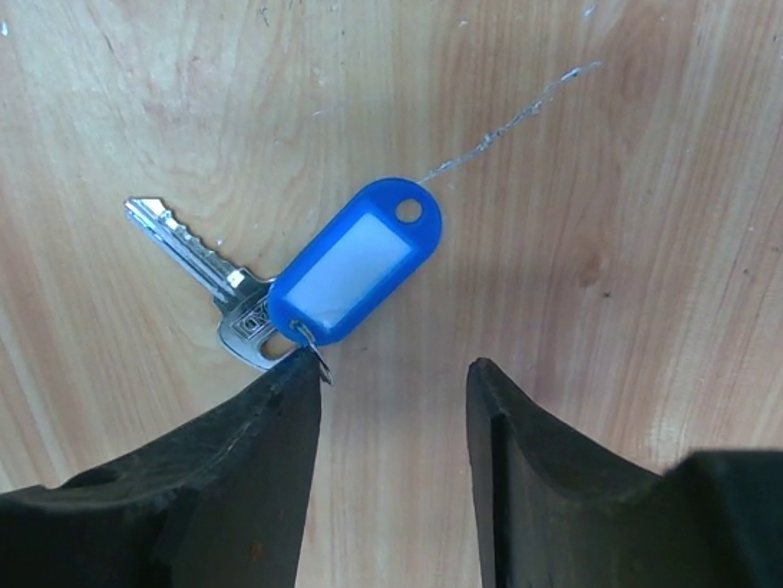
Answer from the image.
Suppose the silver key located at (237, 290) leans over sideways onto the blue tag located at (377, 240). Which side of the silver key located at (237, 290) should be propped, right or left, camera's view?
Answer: right
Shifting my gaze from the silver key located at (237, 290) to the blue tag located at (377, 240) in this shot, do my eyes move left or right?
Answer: right
